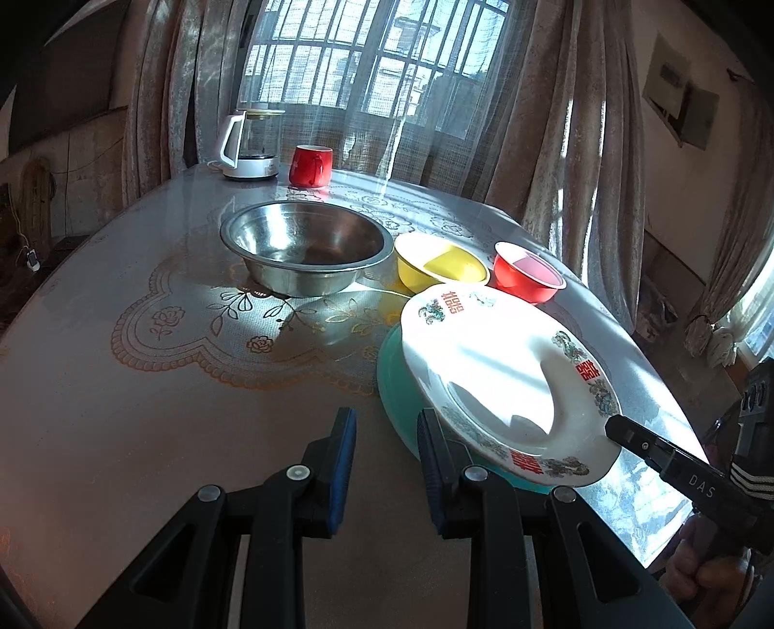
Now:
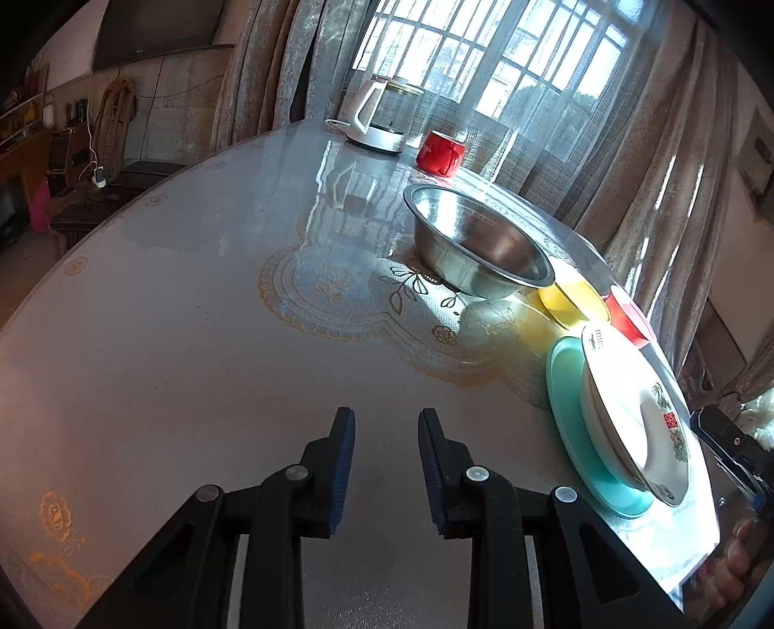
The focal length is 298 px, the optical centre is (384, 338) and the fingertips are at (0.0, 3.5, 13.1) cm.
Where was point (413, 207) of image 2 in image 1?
[224, 236]
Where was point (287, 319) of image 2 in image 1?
[126, 362]
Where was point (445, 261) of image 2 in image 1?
[267, 273]
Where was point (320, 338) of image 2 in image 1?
[147, 373]
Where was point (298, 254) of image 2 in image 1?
[144, 305]
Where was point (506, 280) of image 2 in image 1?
[327, 273]
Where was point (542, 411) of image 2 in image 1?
[373, 399]
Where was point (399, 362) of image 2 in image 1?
[208, 380]
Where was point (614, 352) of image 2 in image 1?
[483, 313]
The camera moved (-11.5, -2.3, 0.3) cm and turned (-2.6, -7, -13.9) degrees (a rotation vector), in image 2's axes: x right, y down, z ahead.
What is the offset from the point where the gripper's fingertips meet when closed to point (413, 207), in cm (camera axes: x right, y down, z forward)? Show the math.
Same point in image 1: (224, 236)
Lens distortion: too large to triangulate
Estimated depth ~ 23.9 cm
Right of the camera ~ 2.5 cm
Down from the camera ~ -11.3 cm
Offset = (right, down, depth) - fingertips = (2.5, -11.3, 23.9) - (0.0, 3.5, 13.1) = (2.5, -14.8, 10.8) cm
Between the fingers? no
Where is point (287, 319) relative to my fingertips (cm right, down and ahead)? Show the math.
Same point in image 1: (126, 362)
Lens distortion: too large to triangulate
Estimated depth ~ 18.7 cm
Right of the camera ~ -6.4 cm
Down from the camera ~ -1.2 cm
Offset = (right, down, depth) - fingertips = (-6.4, -1.2, 18.7) - (0.0, 3.5, 13.1) = (-6.4, -4.7, 5.6) cm
Between the fingers? no
